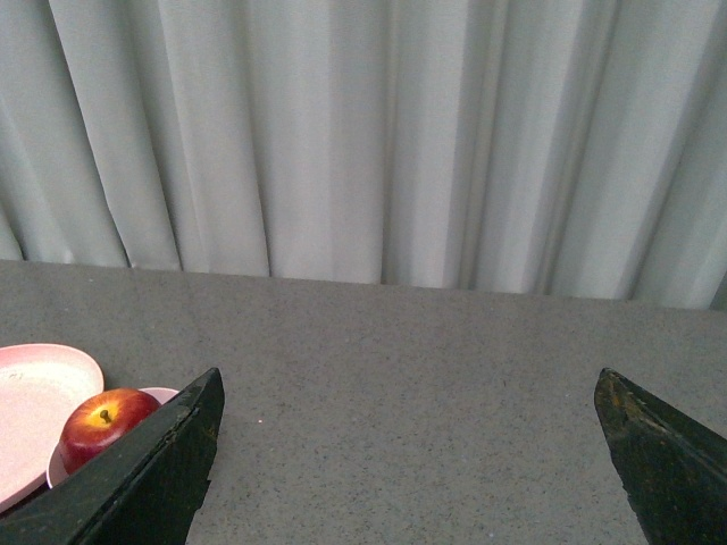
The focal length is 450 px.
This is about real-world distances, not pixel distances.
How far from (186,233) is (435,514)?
0.524m

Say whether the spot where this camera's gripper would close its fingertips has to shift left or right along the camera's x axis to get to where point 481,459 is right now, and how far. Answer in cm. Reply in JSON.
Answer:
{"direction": "right", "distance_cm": 10.1}

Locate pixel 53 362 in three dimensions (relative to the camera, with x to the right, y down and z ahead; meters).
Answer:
(-0.355, 0.097, 0.513)

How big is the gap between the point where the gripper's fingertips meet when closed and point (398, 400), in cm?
39.9

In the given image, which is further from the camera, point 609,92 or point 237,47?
point 609,92

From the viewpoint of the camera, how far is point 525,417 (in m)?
0.465

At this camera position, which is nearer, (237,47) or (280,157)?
(237,47)

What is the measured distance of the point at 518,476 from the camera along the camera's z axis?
0.406 meters

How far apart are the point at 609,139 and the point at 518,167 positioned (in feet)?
0.396

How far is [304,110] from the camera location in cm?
56.2

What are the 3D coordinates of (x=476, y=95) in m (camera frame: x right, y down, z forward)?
(0.141, -0.229, 0.565)

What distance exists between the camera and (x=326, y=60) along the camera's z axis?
0.522 m

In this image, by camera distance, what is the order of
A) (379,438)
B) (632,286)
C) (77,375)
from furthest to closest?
(632,286)
(77,375)
(379,438)

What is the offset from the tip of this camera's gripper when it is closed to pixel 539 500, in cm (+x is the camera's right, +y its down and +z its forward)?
(14.2, 16.8, 28.5)

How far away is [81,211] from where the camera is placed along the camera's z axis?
662 mm

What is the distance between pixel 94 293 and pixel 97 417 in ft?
1.224

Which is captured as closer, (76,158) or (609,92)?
(609,92)

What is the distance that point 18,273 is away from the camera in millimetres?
711

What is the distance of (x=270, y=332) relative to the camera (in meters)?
0.583

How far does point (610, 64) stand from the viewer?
559 mm

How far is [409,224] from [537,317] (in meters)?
0.221

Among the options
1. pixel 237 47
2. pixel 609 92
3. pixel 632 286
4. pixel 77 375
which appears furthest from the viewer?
pixel 632 286

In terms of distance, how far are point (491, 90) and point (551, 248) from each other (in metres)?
0.254

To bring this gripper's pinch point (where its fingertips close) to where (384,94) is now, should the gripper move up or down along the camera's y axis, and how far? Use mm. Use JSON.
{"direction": "up", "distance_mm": 253}

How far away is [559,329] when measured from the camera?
1.949 ft

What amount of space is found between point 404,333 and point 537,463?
0.730 ft

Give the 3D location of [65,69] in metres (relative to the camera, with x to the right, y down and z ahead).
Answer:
(-0.376, -0.262, 0.563)
